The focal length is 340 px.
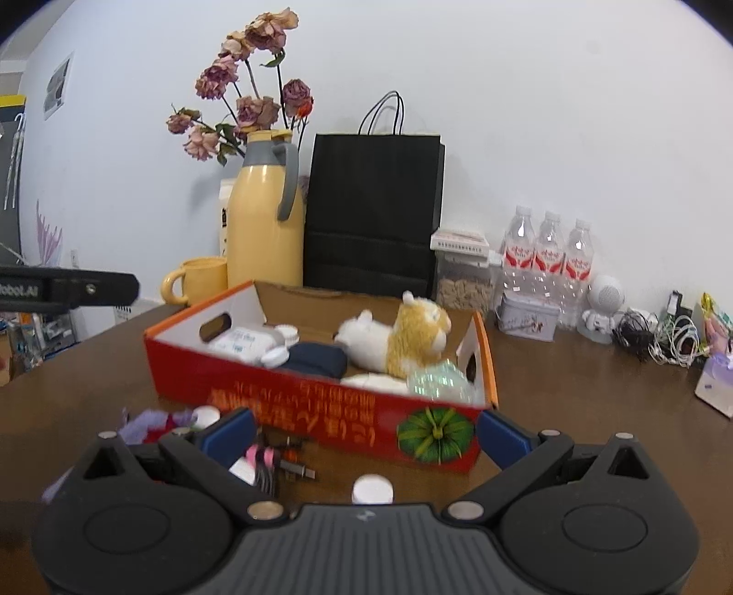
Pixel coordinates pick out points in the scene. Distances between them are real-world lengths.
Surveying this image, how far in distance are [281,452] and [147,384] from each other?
0.670 feet

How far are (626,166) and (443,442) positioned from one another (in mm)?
686

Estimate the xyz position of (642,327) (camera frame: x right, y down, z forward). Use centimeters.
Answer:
(54.7, -0.5, 51.7)

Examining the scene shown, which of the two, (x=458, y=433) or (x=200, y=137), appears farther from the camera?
(x=200, y=137)

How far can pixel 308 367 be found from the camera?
13.65 inches

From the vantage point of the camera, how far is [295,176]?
47.3cm

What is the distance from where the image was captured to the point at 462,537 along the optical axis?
0.05 m

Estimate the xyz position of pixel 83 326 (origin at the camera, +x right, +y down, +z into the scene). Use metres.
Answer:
(-1.453, -0.021, 1.291)

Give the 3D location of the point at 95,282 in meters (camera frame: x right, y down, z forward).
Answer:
(-0.143, -0.025, 0.135)

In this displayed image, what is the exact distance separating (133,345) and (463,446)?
1.492 ft

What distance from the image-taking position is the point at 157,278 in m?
0.99

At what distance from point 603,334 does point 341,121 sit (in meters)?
0.72

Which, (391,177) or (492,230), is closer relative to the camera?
(391,177)

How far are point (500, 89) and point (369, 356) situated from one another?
60.4 cm

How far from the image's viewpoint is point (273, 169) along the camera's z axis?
500 millimetres

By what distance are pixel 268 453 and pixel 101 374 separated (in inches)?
11.32

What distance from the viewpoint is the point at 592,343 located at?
0.56 metres

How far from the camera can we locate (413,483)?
0.25 m

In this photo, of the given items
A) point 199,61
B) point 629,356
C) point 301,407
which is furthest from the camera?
point 199,61

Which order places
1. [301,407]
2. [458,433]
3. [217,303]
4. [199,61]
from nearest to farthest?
1. [458,433]
2. [301,407]
3. [217,303]
4. [199,61]

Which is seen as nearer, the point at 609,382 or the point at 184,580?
the point at 184,580

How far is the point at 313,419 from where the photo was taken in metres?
0.27

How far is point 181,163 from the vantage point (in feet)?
2.66
